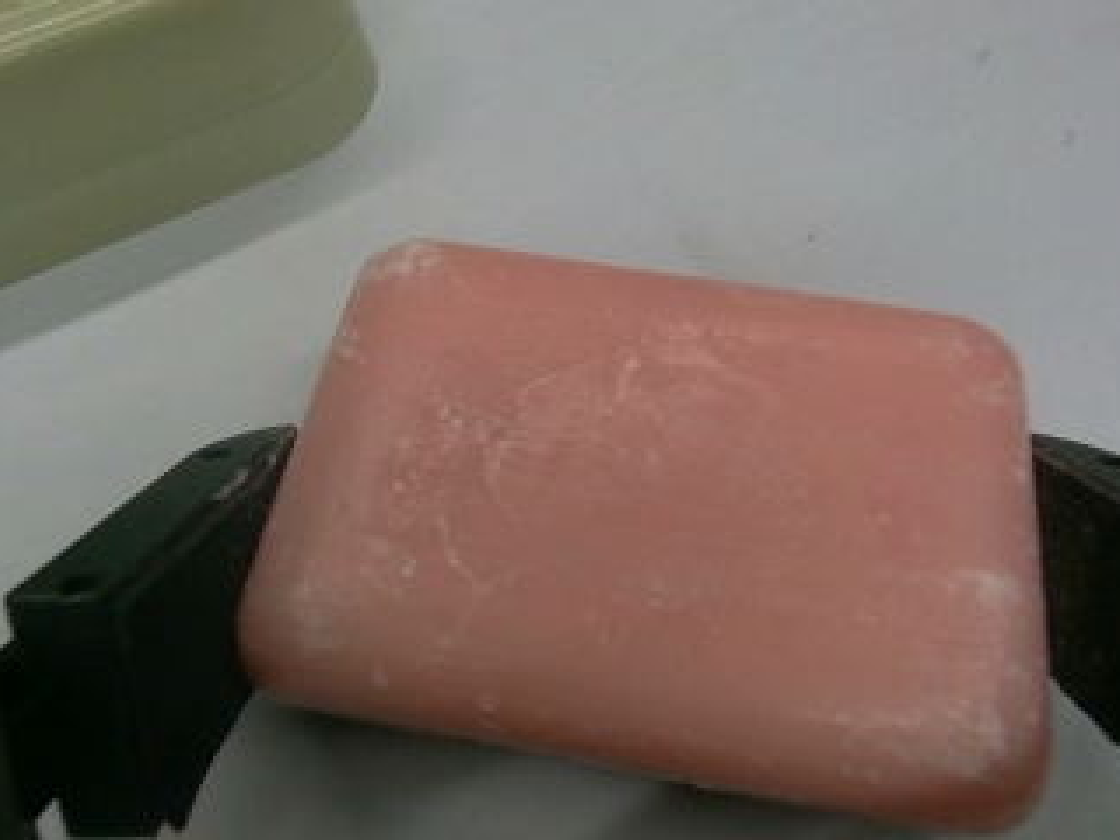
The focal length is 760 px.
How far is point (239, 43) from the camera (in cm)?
10.8
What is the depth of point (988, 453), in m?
0.071
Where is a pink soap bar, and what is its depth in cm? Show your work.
Pixel: (649, 547)
Endpoints: (296, 452), (1036, 590)
Size in pixels = √((1036 - 296)² + (590 - 452)²) = 753 px
True size ≈ 6.9 cm
Distance = focal length · true size / size in pixels = 760 · 6.9 / 753 = 7.0 cm
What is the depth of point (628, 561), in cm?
6.7
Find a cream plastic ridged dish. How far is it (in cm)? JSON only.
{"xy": [47, 120], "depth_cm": 10.3}
